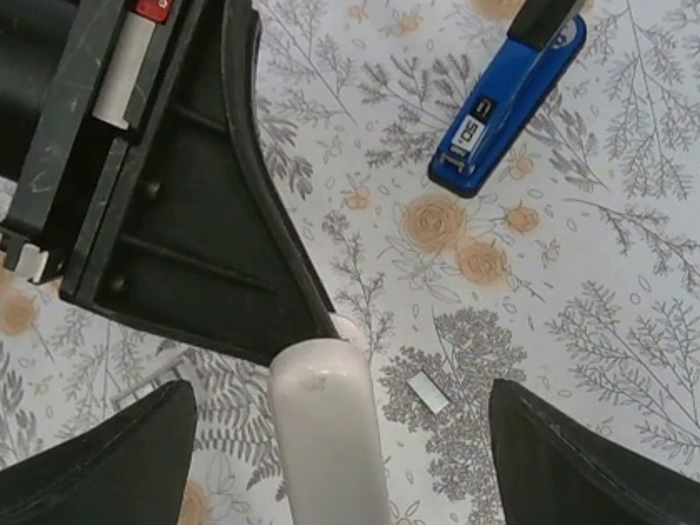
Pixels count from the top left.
[INFO] side shift to align with the small blue stapler at pixel column 544, row 37: Right by 118 mm.
[INFO] TCP advance needed to reach the small blue stapler at pixel column 544, row 37: 297 mm.
